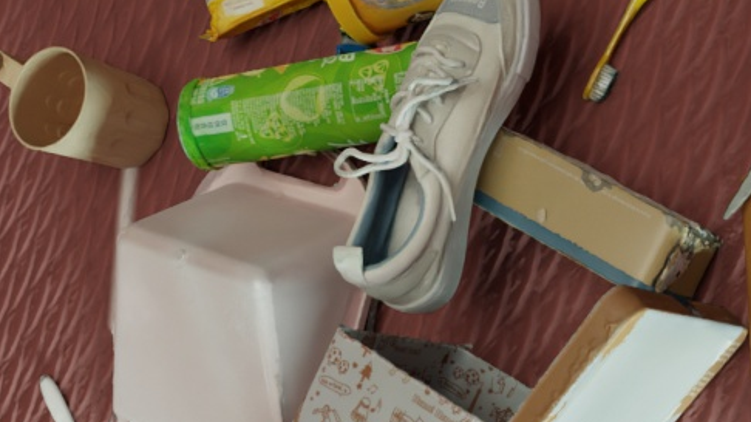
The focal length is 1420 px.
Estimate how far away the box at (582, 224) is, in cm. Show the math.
Opposite edges: (485, 162), (702, 279)
True size ≈ 16.3 cm
Apparent size = √((702 − 485)² + (279 − 162)²) = 247 px
Distance = focal length × true size / apparent size = 1420 × 16.3 / 247 = 93.7 cm
